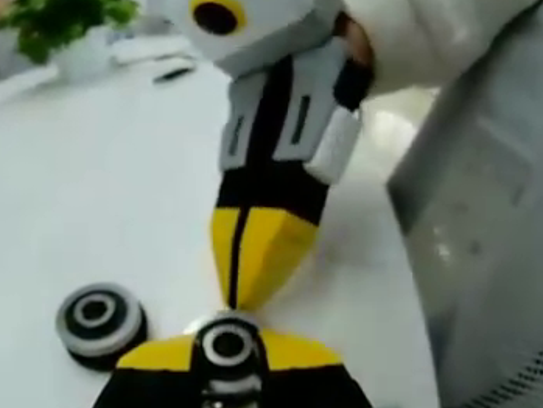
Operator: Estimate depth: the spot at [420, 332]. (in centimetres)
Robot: 14.9cm
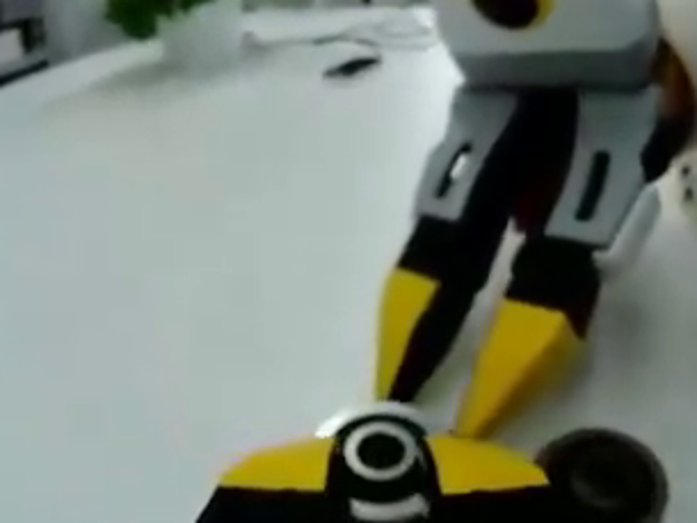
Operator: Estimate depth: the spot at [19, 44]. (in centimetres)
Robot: 195.6cm
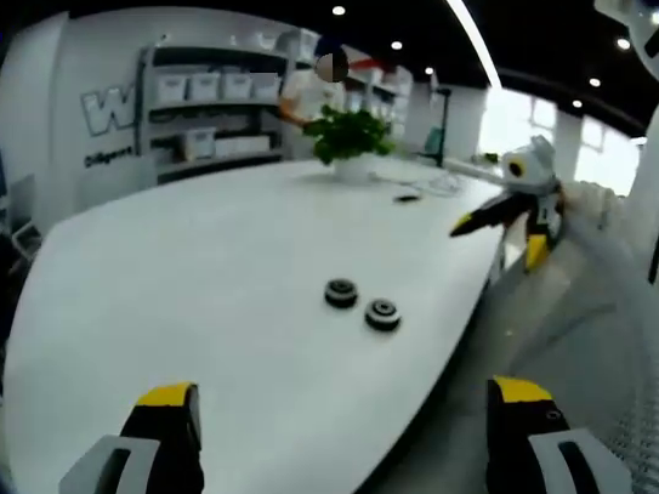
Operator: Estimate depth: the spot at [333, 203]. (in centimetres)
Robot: 72.4cm
